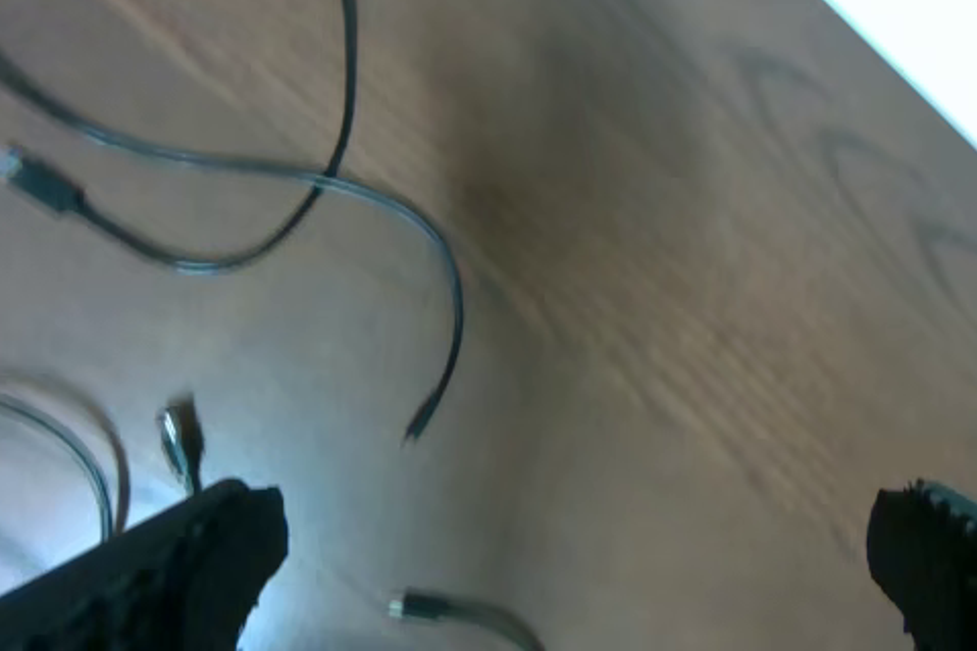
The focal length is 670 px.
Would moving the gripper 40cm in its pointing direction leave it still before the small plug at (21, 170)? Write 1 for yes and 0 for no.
0
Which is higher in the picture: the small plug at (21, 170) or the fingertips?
The small plug at (21, 170).
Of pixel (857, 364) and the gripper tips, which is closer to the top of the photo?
Pixel (857, 364).
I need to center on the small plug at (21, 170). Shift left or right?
Left.
